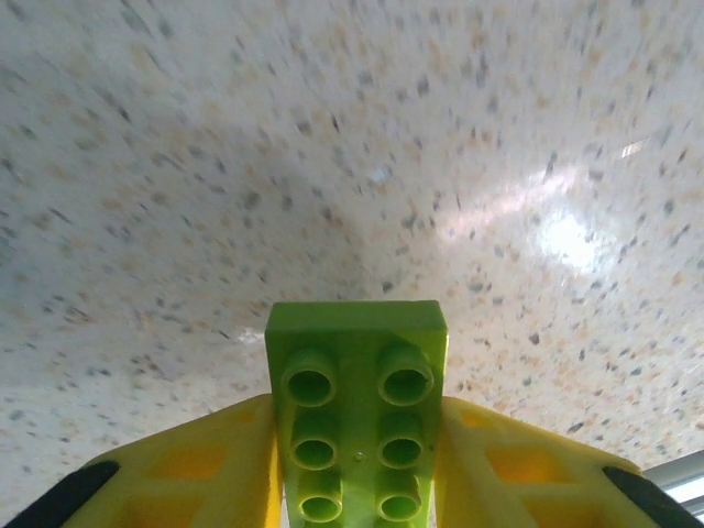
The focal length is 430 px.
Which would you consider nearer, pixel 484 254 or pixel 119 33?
pixel 119 33

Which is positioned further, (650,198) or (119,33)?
(650,198)

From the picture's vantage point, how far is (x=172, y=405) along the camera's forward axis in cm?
11.9

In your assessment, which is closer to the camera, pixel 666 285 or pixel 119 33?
pixel 119 33

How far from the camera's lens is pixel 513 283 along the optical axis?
4.38 inches

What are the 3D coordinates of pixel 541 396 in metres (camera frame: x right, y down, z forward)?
(0.056, 0.040, 0.126)

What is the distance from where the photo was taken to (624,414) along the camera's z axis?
0.431 feet

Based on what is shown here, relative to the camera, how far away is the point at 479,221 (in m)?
0.10

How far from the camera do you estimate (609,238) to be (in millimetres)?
108

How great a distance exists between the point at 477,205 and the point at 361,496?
0.229ft

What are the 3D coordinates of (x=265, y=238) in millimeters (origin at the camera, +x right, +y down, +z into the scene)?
(-21, -6, 102)

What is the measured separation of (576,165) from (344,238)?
0.06 m

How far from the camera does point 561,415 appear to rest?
130 mm

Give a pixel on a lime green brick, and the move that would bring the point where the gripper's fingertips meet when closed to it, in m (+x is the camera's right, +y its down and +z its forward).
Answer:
(358, 417), offset (0.000, -0.006, -0.014)

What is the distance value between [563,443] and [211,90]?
0.09 meters

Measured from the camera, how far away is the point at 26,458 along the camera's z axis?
0.12 meters

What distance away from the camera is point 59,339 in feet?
0.36

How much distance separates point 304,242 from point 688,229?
0.10 metres
